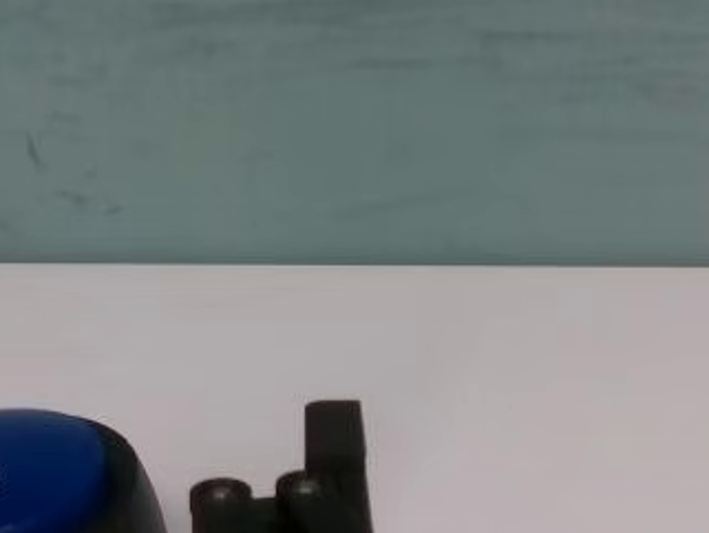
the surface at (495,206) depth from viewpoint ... 496 mm
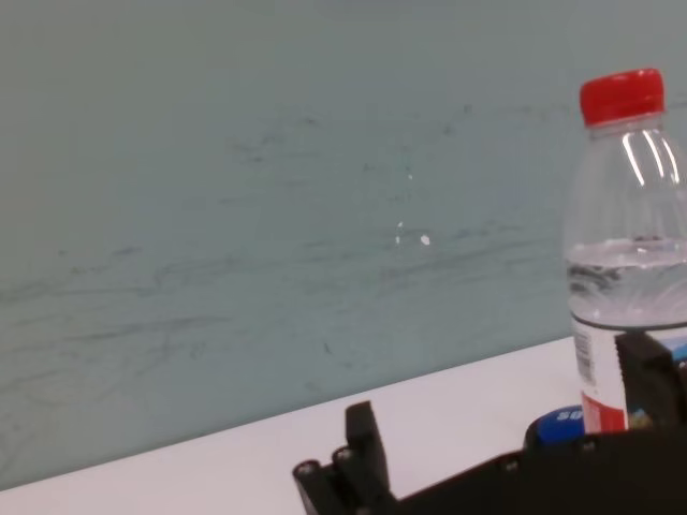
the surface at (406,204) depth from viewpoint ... 568 mm
